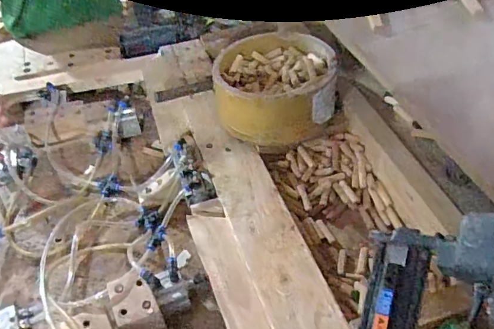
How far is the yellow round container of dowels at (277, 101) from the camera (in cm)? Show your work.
Endpoints: (213, 90), (336, 90)
True size: about 23.8 cm
Size in pixels = 336 - 213 = 123 px
Focal length: about 460 px
Distance = focal length * true size / size in pixels = 460 * 23.8 / 123 = 89.0 cm
